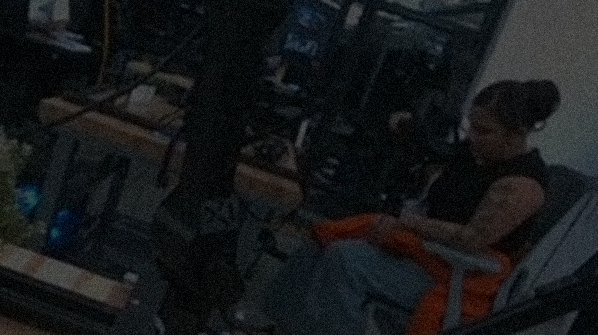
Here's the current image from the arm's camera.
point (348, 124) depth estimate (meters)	2.64
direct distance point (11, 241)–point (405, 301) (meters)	1.71
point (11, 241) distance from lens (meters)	0.53
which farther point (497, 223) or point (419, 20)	point (419, 20)
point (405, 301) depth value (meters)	2.11
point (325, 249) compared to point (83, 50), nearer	point (325, 249)
